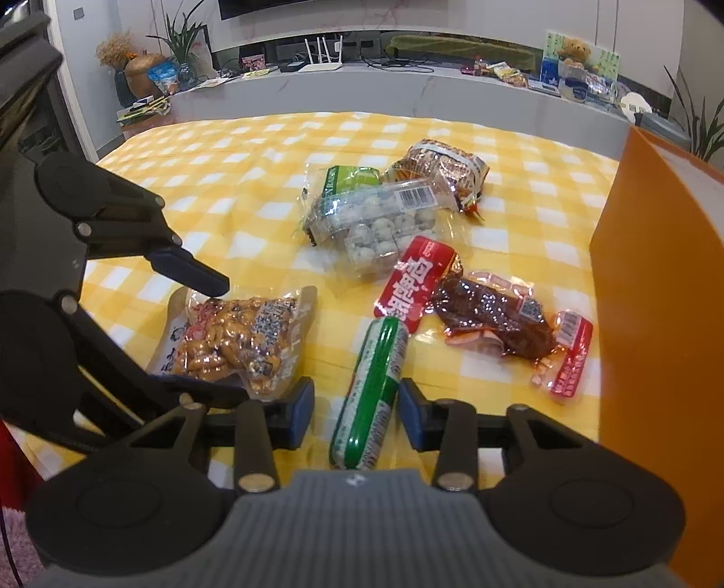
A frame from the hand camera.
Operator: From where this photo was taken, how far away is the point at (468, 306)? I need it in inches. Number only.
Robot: 7.6
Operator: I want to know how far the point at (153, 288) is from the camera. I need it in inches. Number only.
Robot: 9.4
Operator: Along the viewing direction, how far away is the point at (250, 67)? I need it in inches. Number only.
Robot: 61.0
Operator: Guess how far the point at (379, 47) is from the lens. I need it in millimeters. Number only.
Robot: 1298
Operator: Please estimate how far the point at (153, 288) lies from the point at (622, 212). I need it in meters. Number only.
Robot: 0.356
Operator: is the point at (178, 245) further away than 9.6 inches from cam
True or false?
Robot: False.
